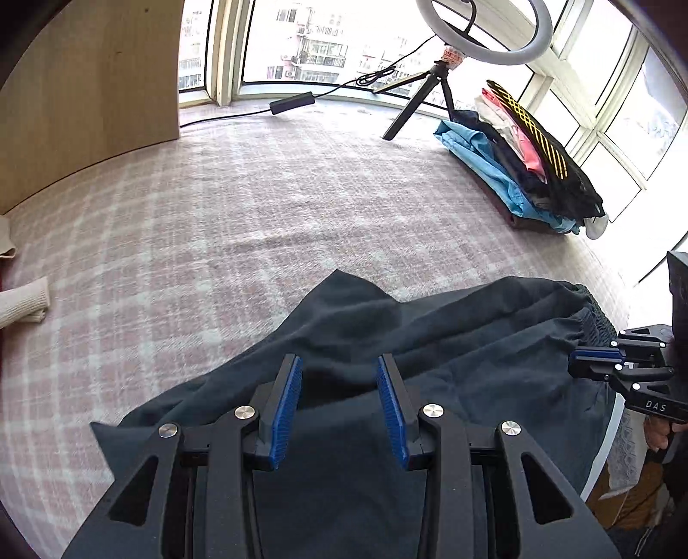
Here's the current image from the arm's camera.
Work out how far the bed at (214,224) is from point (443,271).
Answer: About 21.3 cm
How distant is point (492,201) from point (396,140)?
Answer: About 18.4 cm
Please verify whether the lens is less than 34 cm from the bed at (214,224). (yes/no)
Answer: Yes
